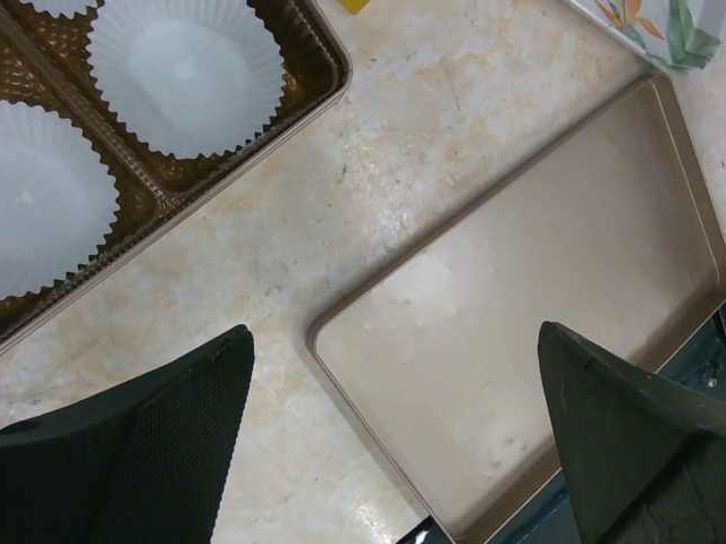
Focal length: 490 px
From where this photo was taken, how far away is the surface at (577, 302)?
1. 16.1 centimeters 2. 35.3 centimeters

2.

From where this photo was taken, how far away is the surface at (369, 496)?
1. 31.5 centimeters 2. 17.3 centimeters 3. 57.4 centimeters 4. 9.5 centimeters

1.

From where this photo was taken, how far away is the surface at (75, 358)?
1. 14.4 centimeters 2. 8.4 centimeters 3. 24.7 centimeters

3.

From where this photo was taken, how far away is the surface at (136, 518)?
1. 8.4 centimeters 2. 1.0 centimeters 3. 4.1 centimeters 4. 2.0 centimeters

1.

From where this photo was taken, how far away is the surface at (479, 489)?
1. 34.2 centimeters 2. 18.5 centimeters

1.

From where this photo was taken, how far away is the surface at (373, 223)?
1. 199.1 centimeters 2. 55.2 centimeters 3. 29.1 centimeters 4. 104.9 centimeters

3.

